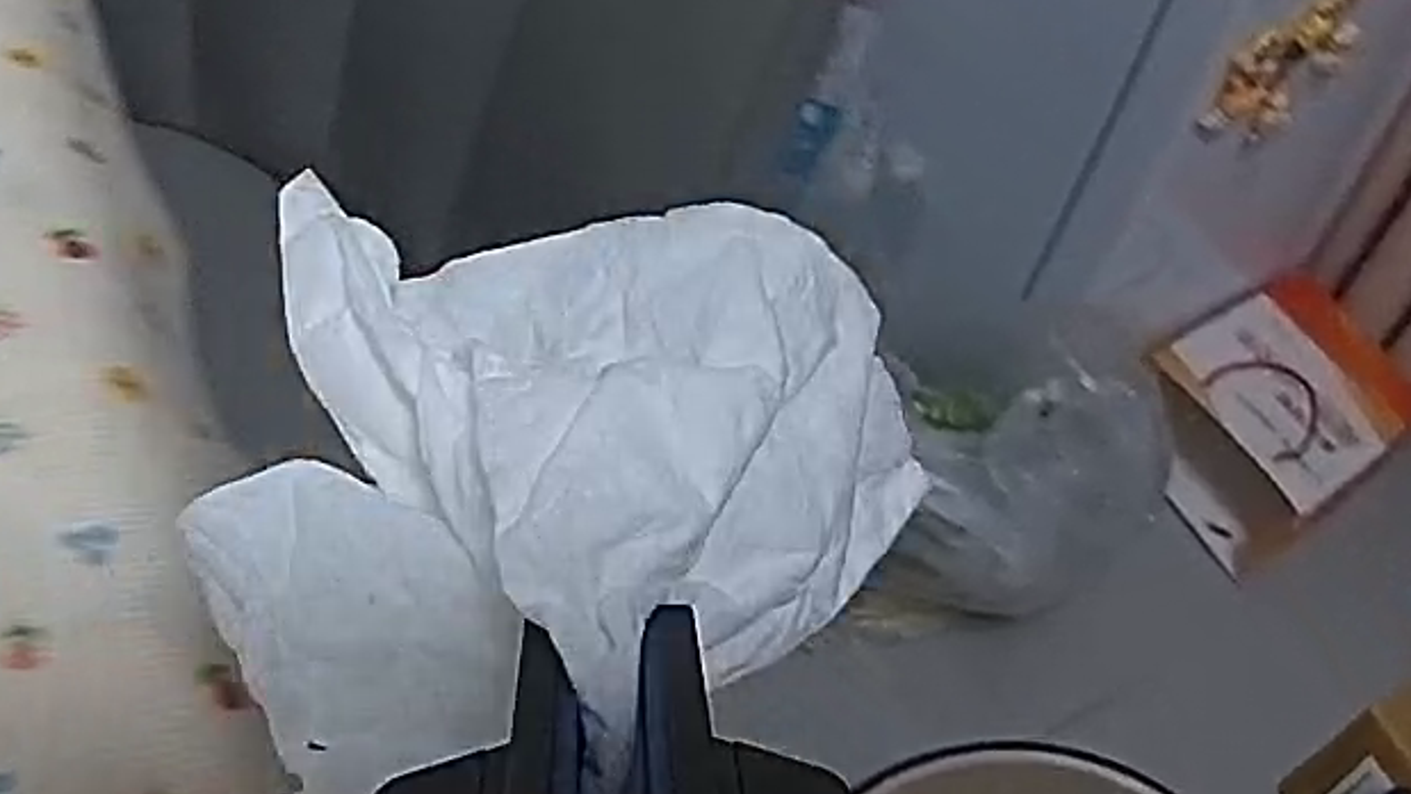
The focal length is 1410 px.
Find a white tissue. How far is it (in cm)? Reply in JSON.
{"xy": [589, 430], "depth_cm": 13.0}
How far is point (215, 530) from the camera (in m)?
0.148
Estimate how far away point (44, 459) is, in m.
0.195
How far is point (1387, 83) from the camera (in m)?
1.089
